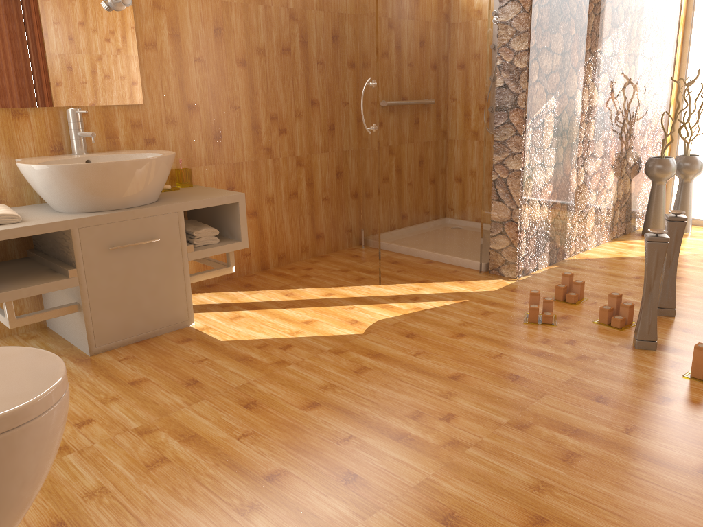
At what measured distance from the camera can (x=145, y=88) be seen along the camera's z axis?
296cm

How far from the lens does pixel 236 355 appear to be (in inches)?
97.2

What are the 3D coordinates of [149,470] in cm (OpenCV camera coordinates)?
(-57, 58, 172)

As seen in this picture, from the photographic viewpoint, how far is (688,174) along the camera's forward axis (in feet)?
13.8

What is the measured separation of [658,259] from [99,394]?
213 centimetres

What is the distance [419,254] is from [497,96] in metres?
1.11

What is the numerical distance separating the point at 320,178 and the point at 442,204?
1.30 m

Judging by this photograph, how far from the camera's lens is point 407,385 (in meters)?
2.17

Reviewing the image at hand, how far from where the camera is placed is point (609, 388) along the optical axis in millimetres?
2117

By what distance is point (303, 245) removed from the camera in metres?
3.85

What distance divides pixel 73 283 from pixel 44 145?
720 millimetres

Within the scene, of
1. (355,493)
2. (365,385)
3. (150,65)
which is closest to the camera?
(355,493)

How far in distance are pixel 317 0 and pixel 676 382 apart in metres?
2.79

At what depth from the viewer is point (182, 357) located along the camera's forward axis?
2453mm

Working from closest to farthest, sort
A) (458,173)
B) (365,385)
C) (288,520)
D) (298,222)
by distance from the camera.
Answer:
1. (288,520)
2. (365,385)
3. (298,222)
4. (458,173)

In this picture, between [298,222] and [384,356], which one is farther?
[298,222]

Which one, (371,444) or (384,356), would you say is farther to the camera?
(384,356)

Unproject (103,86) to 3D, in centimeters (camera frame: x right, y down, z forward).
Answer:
(-115, -82, 281)

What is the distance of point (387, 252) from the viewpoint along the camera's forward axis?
13.1 ft

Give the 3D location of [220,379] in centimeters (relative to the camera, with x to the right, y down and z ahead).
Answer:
(-49, 43, 226)

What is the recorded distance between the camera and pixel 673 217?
8.69 feet

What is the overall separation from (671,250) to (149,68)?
2573 mm

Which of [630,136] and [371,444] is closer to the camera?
[371,444]
